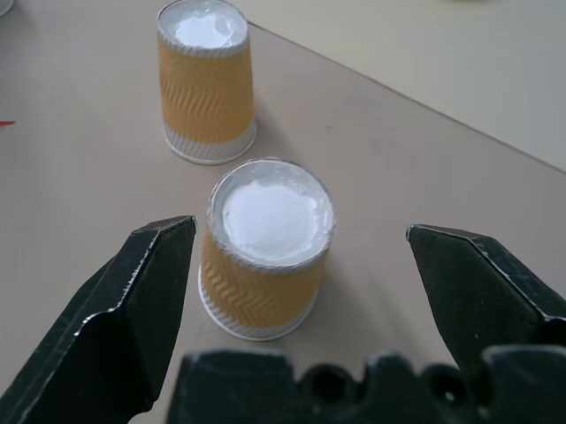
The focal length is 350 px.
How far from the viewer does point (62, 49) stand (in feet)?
0.984

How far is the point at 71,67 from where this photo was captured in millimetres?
290

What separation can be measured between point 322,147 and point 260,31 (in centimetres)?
16.1

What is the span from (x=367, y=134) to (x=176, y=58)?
0.165 m

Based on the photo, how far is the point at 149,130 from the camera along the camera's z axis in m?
0.266

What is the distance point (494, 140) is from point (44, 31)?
0.418m

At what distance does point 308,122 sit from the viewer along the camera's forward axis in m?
0.293

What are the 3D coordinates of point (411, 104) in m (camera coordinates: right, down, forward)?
(0.125, -0.098, 0.324)

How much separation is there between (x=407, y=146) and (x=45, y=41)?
32.7 cm

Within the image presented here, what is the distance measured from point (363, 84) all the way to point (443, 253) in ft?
0.921

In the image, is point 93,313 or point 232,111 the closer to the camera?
point 93,313

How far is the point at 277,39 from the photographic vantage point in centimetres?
35.0

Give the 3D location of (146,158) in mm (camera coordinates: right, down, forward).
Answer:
(-95, -37, 252)

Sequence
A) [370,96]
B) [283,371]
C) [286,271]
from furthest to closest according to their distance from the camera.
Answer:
1. [370,96]
2. [286,271]
3. [283,371]

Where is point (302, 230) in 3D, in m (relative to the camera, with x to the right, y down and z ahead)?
(0.011, 0.008, 0.147)

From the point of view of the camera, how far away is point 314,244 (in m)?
0.144

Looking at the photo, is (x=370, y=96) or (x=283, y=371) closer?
(x=283, y=371)

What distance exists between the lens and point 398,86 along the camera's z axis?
33.5 centimetres

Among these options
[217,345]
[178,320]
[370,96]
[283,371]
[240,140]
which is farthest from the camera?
[370,96]

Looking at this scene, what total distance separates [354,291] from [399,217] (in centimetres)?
7.1

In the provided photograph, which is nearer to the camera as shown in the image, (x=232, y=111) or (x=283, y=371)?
(x=283, y=371)

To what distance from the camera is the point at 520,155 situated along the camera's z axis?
12.00 inches

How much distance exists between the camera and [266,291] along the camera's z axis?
0.507 feet
